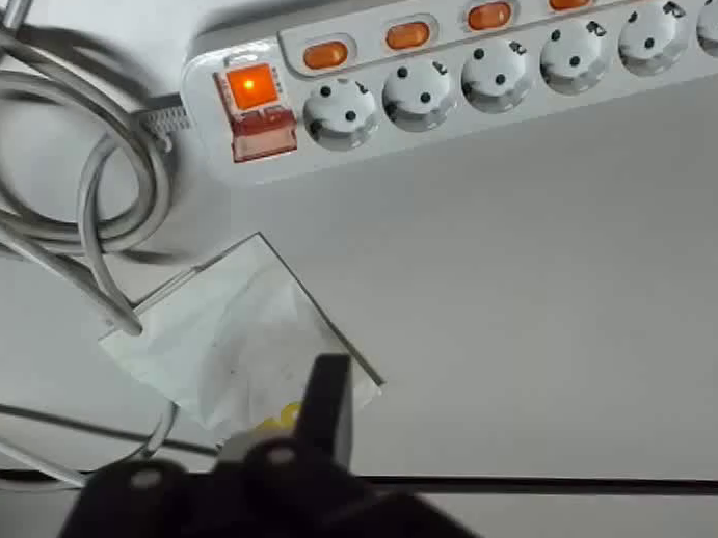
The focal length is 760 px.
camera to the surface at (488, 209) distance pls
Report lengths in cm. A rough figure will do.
48 cm
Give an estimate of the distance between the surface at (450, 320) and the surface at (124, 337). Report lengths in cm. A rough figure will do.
22 cm
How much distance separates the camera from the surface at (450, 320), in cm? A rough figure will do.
53 cm
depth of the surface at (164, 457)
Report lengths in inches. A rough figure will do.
23 in
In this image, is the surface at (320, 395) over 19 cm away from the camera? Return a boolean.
False
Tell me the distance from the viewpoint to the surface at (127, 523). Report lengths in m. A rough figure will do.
0.10 m
